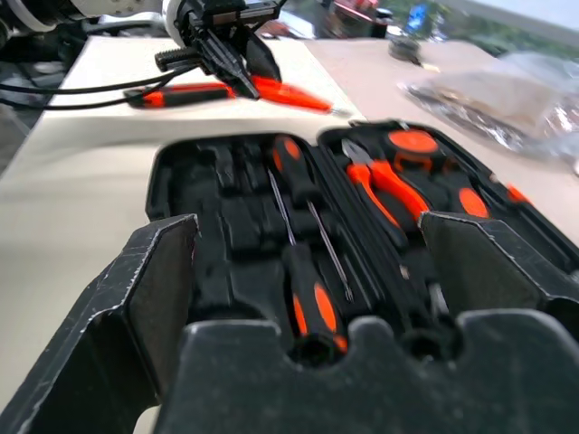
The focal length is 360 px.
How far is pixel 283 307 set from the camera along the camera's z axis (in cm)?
20.6

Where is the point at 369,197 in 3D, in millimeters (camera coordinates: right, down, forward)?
(65, -13, 279)

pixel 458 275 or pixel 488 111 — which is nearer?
pixel 458 275

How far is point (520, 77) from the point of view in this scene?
20.12 inches

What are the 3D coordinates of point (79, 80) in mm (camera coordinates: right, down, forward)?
(-282, -183, 480)

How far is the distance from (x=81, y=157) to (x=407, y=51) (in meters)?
0.571

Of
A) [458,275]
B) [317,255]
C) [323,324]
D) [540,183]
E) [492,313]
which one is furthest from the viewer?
[540,183]

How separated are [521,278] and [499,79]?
55.9 cm

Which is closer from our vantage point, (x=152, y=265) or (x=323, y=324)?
(x=152, y=265)

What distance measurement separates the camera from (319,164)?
31.4 cm

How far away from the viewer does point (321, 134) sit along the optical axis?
1.159 feet

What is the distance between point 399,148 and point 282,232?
0.505 ft

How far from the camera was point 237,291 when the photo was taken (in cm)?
21.4

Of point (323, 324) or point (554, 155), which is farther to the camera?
point (554, 155)

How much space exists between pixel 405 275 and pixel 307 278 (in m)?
0.062

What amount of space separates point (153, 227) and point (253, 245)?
0.167 meters

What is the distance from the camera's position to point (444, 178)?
307 millimetres

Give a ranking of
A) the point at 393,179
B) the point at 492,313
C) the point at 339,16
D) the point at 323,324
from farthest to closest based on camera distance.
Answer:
1. the point at 339,16
2. the point at 393,179
3. the point at 323,324
4. the point at 492,313

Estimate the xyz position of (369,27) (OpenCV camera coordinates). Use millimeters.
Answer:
(225, -506, 962)

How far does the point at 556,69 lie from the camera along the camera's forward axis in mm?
494

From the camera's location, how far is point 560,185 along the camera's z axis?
364 millimetres

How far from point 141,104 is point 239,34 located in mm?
203

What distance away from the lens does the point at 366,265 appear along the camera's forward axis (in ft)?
0.764
